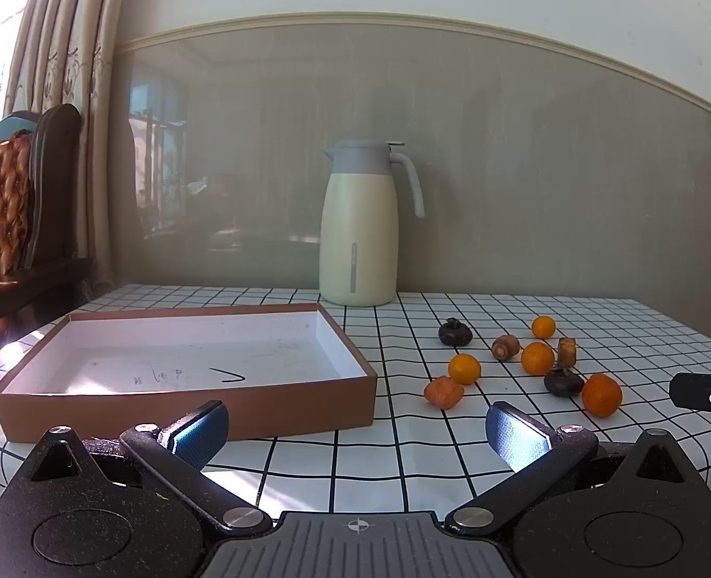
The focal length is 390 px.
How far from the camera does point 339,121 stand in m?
0.705

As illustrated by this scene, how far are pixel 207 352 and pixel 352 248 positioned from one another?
286 mm

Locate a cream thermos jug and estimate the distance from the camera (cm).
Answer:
(359, 226), 61.0 cm

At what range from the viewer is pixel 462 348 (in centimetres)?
48.2

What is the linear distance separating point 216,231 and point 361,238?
0.323 meters

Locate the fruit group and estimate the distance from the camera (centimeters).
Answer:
(538, 358), 39.2 centimeters

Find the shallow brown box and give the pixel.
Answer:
(186, 409)

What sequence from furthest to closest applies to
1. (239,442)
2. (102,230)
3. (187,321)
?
(102,230)
(187,321)
(239,442)

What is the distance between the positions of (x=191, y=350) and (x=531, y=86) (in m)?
0.783

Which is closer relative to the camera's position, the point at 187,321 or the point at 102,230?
the point at 187,321

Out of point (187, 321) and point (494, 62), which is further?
point (494, 62)

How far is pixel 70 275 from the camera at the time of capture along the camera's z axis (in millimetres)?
614

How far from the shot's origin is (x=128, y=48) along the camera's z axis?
65.5 cm

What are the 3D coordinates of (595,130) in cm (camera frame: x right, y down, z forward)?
(52.2, -35.5, 69.3)

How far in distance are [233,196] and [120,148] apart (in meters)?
0.302

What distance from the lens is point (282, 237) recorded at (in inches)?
29.68

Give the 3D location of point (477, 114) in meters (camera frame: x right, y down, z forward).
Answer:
(0.238, -0.347, 0.697)

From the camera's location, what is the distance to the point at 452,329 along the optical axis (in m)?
0.484

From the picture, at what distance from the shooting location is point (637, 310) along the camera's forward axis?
2.181ft

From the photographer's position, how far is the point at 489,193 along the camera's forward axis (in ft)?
2.399
